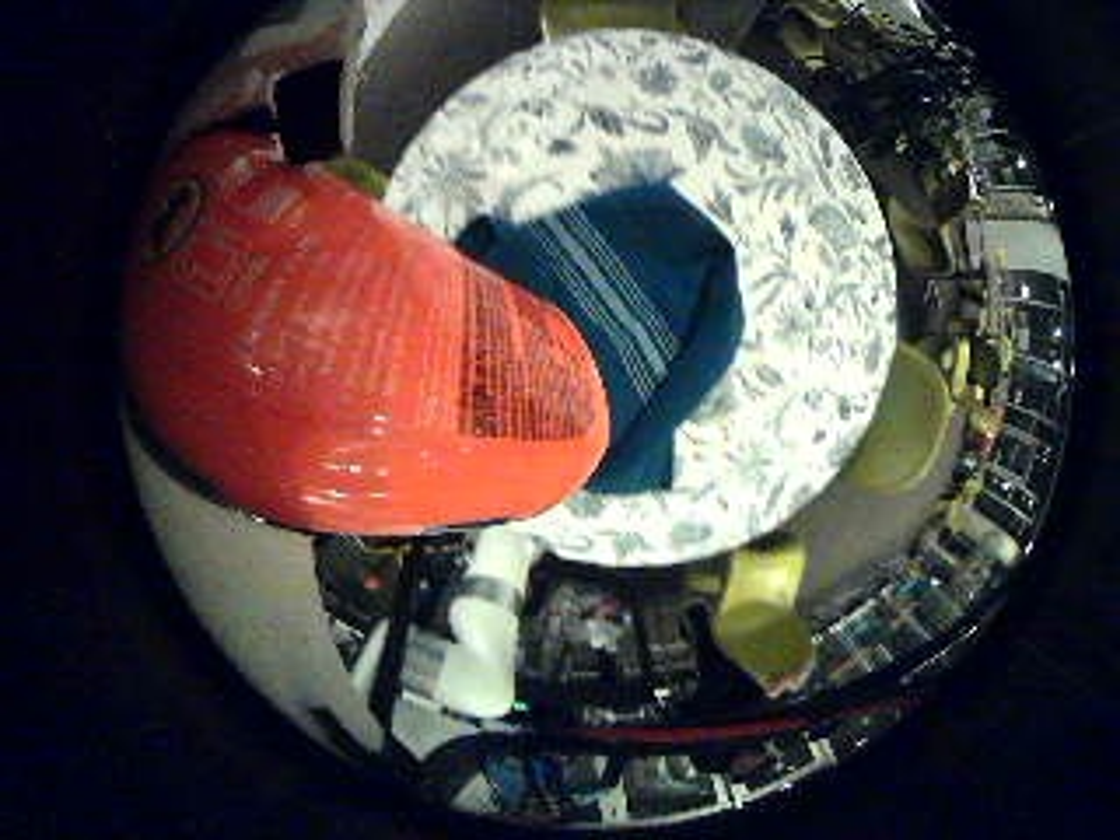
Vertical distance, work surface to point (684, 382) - 4 centimetres
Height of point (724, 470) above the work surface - 0 centimetres
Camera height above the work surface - 31 centimetres
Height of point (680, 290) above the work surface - 3 centimetres
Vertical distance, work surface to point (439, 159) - 0 centimetres
